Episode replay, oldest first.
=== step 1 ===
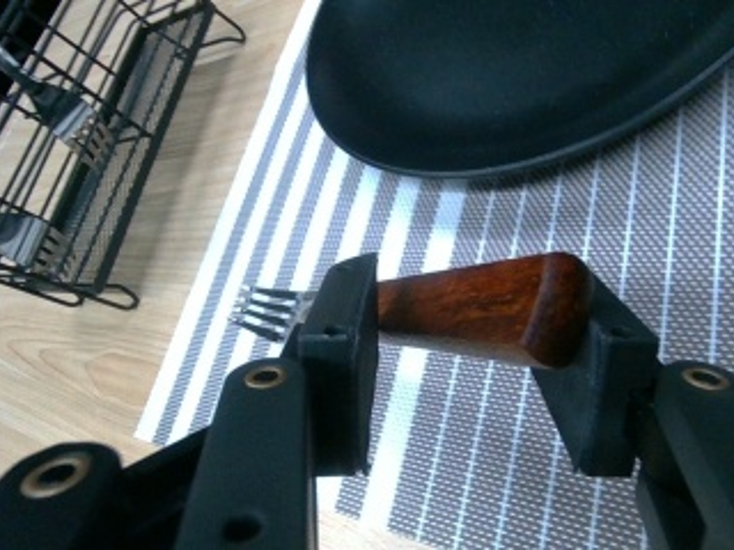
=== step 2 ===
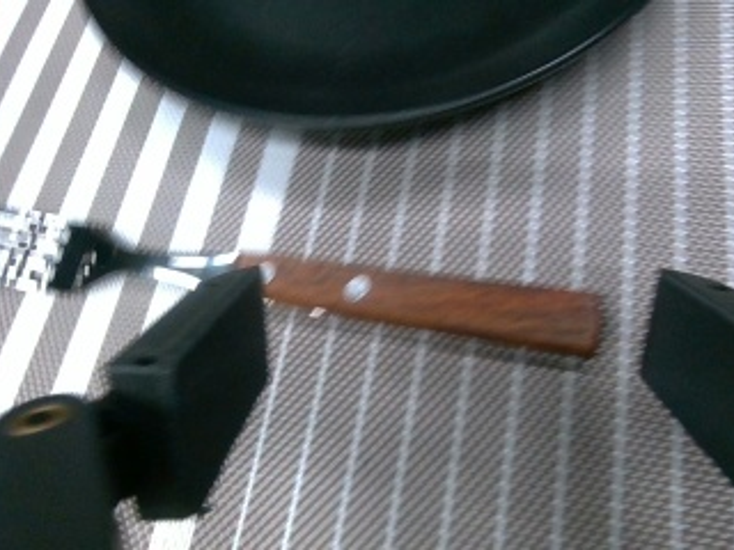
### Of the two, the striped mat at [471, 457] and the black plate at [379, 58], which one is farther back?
The black plate.

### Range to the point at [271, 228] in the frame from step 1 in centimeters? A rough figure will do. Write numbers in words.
Twenty-six centimetres.

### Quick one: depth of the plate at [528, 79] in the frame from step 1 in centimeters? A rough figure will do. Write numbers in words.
Nineteen centimetres.

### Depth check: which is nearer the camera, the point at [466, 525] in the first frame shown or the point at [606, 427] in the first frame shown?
The point at [606, 427] in the first frame shown.

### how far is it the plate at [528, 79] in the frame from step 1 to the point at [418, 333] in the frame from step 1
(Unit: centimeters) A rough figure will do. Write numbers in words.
Fourteen centimetres.

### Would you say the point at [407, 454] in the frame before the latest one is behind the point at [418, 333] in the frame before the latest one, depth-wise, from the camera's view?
Yes.

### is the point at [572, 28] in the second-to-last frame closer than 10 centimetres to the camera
No.

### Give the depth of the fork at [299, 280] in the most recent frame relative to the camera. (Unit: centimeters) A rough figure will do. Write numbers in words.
Fourteen centimetres.

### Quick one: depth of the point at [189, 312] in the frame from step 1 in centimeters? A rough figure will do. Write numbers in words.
Twenty-seven centimetres.

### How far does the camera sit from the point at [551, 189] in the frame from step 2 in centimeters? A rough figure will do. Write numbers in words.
Fourteen centimetres.

